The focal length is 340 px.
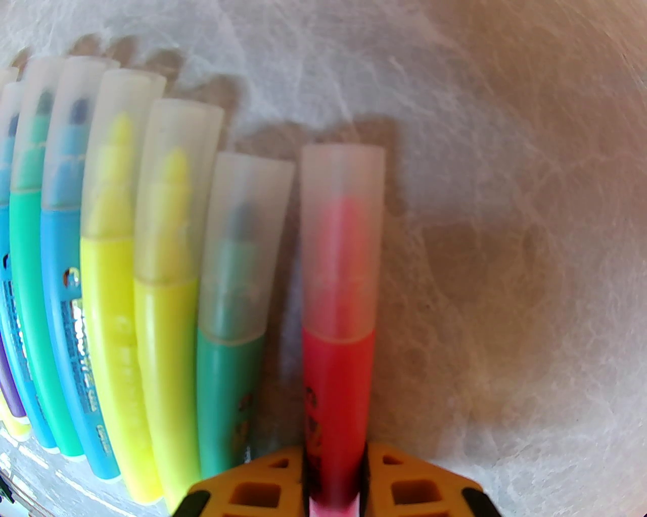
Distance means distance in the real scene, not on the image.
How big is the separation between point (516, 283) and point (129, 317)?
8.9 cm

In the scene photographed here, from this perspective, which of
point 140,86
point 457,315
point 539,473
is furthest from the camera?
point 539,473

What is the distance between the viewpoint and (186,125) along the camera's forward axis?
5.5 cm

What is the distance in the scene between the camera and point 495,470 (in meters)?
0.09

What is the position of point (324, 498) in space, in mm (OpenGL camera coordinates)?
(-1, -59, -77)

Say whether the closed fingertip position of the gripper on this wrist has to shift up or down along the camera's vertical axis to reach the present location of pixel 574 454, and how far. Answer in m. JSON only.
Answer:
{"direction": "down", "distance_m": 0.025}

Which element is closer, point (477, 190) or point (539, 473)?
point (477, 190)

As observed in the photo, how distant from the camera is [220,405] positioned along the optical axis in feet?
0.22

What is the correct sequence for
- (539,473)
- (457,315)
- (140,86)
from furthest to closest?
(539,473) > (457,315) > (140,86)

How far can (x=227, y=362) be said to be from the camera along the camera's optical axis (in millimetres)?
66

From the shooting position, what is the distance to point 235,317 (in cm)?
6.5

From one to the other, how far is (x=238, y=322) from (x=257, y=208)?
0.02m

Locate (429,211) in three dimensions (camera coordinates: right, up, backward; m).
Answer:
(0.021, 0.014, -0.067)

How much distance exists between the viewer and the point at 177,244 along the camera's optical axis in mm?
61

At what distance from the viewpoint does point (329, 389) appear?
0.214ft

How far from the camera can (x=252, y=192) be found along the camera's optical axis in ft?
0.20

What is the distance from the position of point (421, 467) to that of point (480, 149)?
0.245ft

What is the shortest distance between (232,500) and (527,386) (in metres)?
0.08

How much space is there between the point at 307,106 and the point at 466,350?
2.61 inches

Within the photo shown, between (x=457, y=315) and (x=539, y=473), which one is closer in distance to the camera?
(x=457, y=315)

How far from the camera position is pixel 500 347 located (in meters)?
0.08

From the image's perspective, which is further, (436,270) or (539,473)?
(539,473)

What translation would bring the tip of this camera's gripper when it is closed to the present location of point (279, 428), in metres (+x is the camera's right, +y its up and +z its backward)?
(-0.015, 0.008, 0.004)

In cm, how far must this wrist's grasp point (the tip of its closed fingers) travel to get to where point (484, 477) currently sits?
5.9

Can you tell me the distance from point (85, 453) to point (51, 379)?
1.25 inches

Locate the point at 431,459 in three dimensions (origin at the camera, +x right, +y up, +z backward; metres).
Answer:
(0.032, -0.056, -0.090)

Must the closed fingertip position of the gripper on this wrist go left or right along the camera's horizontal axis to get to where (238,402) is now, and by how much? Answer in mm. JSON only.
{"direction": "left", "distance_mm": 22}
